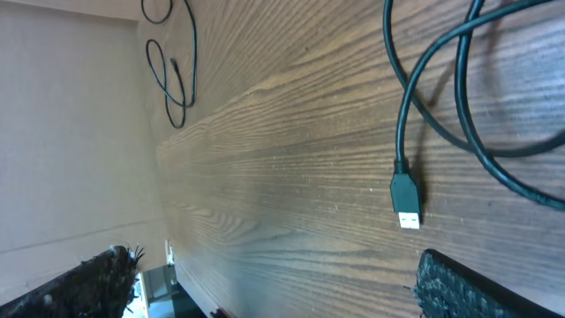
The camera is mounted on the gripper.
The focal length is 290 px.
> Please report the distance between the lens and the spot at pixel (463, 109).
Roughly 5.4 inches.
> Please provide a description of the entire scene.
A brown wood-grain surface fills most of the view, with a dark cable ending in a rectangular metal-tipped connector on the right and another dark cable lying towards the upper left. A plain, pale grey area occupies the left side of the picture. Two dark, textured gripper fingers extend into view from the lower corners.
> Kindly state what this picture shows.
The picture shows dark cables lying on a brown wood-grain surface, viewed from above between two dark gripper fingers.
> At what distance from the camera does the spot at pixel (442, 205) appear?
It's roughly 6.6 inches from the lens.
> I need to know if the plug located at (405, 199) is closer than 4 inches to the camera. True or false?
False.
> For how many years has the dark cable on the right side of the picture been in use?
The photograph does not reveal how long the cable has been in use.
